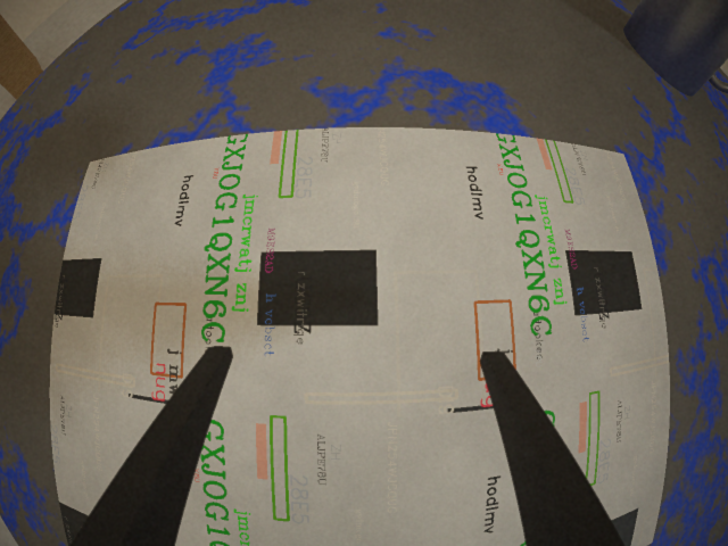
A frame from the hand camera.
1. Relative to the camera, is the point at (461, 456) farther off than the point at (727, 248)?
no
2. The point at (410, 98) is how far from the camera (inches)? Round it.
6in
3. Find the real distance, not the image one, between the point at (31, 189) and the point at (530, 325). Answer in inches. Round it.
11in
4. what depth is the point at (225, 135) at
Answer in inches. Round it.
5in
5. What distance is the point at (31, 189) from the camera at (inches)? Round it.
5in
